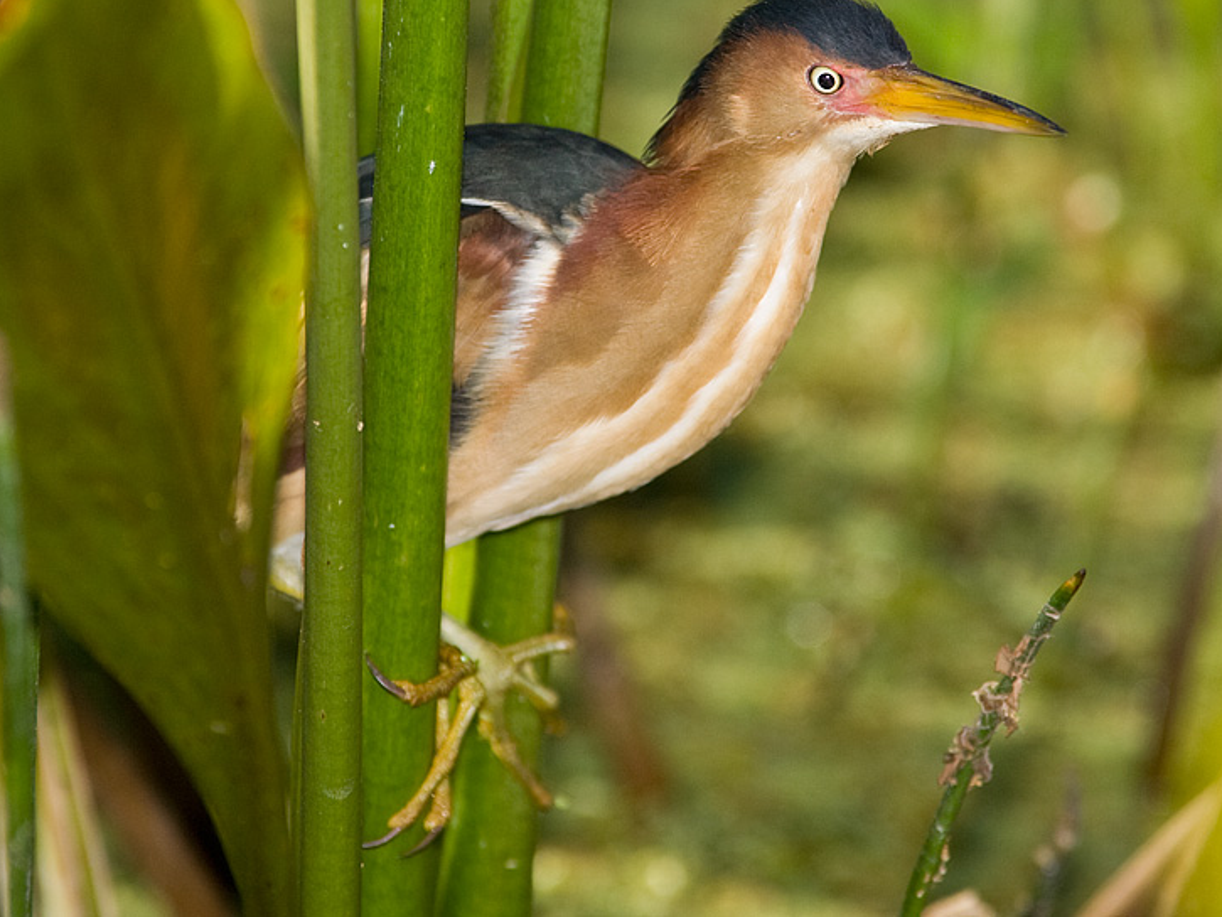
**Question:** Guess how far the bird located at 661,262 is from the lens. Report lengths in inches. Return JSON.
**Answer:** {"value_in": 23.5}

